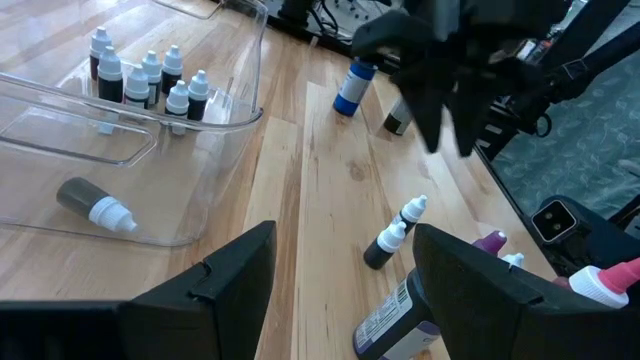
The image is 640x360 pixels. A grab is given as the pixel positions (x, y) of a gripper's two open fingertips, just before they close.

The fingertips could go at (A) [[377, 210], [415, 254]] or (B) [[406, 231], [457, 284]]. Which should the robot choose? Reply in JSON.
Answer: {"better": "A", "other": "finger_hits_object"}

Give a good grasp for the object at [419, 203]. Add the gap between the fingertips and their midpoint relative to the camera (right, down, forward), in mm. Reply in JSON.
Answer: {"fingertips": [[381, 214], [415, 248]], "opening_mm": 38, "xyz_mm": [60, 38, 256]}

